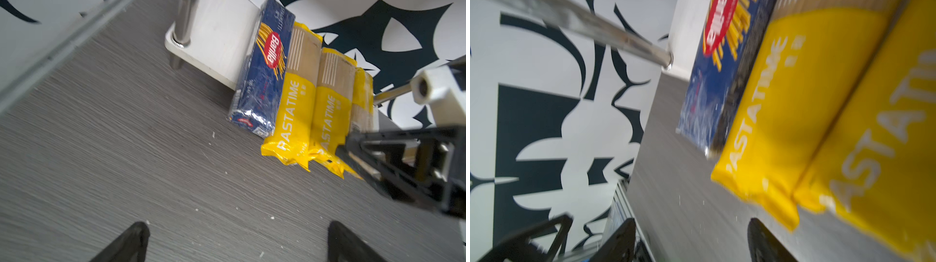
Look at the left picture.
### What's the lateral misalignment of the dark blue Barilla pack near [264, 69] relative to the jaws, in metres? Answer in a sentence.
The side-to-side move that centers the gripper on the dark blue Barilla pack near [264, 69] is 0.05 m right.

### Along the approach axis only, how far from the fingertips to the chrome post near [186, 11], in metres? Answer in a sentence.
Depth-wise, along the approach, the chrome post near [186, 11] lies in front of the fingers by 0.22 m.

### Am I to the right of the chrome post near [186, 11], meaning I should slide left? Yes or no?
Yes

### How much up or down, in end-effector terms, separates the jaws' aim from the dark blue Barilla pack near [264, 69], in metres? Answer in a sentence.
In the gripper frame, the vertical correction needed to align with the dark blue Barilla pack near [264, 69] is 0.03 m up.

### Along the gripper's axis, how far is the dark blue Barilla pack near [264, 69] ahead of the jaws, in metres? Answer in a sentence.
The along-axis distance from the fingertips to the dark blue Barilla pack near [264, 69] works out to 0.24 m.

